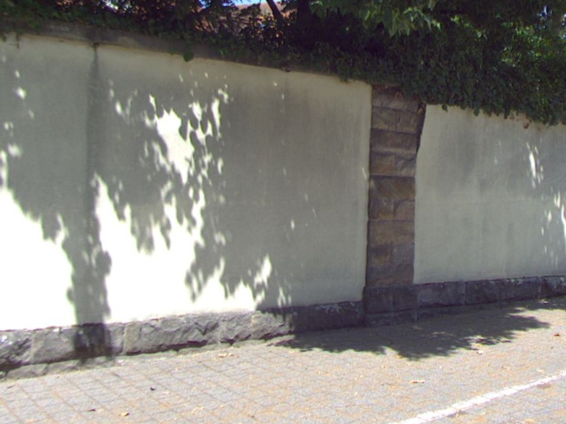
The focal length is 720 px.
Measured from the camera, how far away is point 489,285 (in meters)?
7.66

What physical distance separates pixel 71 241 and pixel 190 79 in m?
1.55

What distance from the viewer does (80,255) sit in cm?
537

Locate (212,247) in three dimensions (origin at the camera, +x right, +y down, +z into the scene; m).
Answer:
(-0.57, 0.28, 6.00)

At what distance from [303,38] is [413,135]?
1465mm

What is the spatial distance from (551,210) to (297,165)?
3656 mm

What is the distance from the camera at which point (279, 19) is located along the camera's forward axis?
8691mm

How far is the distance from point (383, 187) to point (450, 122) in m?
1.15

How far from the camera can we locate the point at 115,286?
18.1 ft

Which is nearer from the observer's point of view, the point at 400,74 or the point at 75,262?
the point at 75,262

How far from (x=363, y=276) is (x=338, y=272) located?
0.33 meters

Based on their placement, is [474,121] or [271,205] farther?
[474,121]

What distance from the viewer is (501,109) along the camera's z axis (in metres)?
7.84

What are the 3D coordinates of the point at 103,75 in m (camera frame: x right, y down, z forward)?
(-1.33, -0.99, 5.43)

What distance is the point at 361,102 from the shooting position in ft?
22.3

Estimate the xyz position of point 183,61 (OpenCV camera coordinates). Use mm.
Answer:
(-798, -1169, 5790)

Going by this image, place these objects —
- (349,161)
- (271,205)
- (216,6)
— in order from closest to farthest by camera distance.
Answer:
(216,6), (271,205), (349,161)

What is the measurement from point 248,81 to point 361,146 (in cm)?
132

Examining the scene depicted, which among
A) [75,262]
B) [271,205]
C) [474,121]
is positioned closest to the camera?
[75,262]

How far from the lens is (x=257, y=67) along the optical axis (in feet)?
20.2

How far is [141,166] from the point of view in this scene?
5.62 metres

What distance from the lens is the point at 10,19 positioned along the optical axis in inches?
198

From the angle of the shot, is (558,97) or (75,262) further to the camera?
(558,97)
